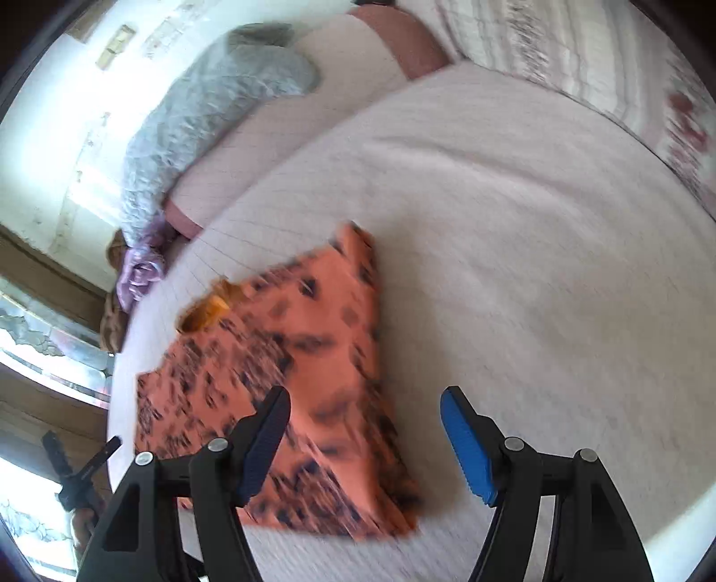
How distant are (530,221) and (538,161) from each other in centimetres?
7.3

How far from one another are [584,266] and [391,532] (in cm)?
20.7

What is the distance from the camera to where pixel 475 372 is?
159 millimetres

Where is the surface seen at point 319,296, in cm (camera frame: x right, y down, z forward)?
(-3.4, -1.5, 21.7)

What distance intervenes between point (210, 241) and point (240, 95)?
1.014 feet

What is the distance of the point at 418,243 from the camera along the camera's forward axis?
21.9cm

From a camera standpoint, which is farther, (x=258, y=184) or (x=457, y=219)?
(x=258, y=184)

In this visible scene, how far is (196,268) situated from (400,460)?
1.697 ft

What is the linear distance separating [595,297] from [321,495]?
0.712ft

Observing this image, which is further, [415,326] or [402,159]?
[402,159]

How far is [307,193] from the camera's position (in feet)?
1.15

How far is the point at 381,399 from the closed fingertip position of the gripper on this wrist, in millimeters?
47

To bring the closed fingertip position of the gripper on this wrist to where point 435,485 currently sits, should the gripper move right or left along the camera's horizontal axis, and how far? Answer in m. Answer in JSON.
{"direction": "right", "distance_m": 0.043}

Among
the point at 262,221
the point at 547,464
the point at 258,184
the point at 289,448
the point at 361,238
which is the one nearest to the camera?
the point at 547,464

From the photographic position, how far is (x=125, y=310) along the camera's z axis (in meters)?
0.72

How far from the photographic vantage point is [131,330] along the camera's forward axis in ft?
2.14

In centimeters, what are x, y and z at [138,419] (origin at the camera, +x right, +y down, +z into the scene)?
(-37.1, 17.2, 32.3)

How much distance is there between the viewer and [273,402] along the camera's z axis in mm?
97

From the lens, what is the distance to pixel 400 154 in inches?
11.01

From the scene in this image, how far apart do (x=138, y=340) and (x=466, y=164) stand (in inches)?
30.97

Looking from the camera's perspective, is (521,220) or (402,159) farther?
(402,159)

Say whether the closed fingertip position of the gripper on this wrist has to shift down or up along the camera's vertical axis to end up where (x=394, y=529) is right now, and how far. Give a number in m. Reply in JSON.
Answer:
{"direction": "down", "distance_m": 0.083}

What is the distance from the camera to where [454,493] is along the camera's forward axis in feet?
0.44

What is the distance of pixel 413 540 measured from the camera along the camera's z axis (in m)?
0.13

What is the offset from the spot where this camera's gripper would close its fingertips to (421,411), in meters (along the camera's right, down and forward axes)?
(0.037, 0.024, 0.038)

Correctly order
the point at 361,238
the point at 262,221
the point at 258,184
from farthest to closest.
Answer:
the point at 258,184
the point at 262,221
the point at 361,238

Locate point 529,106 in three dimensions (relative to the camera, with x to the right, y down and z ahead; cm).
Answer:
(19.7, -24.7, 21.1)
